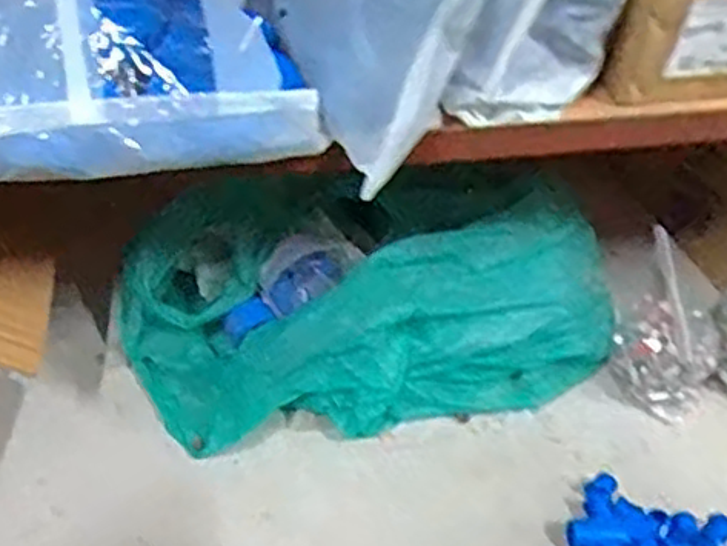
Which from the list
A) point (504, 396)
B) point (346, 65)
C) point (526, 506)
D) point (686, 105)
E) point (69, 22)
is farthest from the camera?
point (504, 396)

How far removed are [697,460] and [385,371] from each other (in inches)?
11.40

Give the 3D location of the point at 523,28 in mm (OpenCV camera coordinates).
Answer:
(103, -165, 628)

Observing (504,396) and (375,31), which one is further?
(504,396)

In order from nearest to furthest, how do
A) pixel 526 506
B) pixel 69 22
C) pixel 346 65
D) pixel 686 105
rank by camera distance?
pixel 69 22 < pixel 346 65 < pixel 686 105 < pixel 526 506

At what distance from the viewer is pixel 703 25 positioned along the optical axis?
681 mm

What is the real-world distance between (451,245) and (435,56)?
0.998ft

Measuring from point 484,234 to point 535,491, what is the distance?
0.251m

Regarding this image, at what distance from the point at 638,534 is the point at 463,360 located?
20.9 cm

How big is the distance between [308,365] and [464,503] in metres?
0.188

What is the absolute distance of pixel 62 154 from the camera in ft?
1.922

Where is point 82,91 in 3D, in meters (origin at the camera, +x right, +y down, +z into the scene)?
(-0.191, -0.123, 0.583)

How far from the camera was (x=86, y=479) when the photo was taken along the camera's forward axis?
80.4 centimetres

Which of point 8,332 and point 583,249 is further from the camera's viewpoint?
point 583,249

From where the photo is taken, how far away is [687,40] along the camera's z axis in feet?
2.255

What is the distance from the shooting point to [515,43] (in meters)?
0.636

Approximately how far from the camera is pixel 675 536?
2.638 feet

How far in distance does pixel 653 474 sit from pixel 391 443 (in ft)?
0.766

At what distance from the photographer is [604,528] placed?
31.63 inches

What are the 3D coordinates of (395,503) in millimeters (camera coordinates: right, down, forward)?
(25, 211, 831)

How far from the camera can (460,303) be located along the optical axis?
0.859 metres

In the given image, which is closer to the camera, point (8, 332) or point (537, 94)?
point (537, 94)

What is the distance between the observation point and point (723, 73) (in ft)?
2.349
